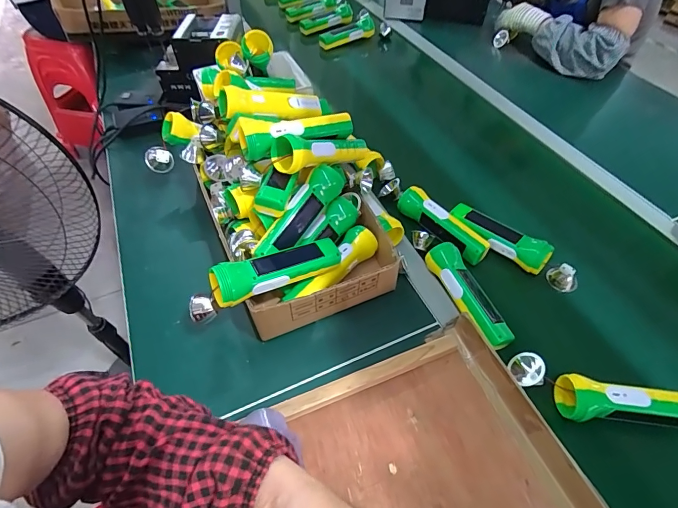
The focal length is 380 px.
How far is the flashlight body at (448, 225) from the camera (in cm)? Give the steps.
Edges: (401, 193), (485, 256)
Actual span ≈ 17.5 cm
Span in the image = √((485 - 401)² + (256 - 193)²) = 105 px
Distance from the camera = focal length × actual span / span in the image = 380 × 17.5 / 105 = 63.3 cm
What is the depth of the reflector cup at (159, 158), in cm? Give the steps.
Edges: (144, 160), (174, 160)
Actual span ≈ 5.3 cm
Span in the image = 174 - 144 = 30 px
Distance from the camera = focal length × actual span / span in the image = 380 × 5.3 / 30 = 67.1 cm
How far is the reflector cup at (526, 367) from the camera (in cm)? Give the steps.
Edges: (507, 368), (546, 368)
Actual span ≈ 5.0 cm
Span in the image = 546 - 507 = 39 px
Distance from the camera = focal length × actual span / span in the image = 380 × 5.0 / 39 = 48.7 cm
